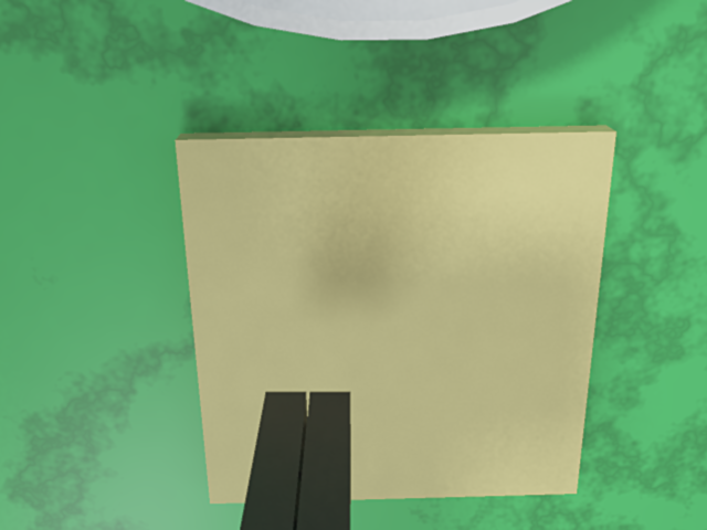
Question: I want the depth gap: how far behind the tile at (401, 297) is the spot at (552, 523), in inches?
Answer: approximately 1.4 inches

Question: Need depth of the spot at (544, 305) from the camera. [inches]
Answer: approximately 7.6 inches

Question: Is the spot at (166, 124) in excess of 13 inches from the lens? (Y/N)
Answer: N

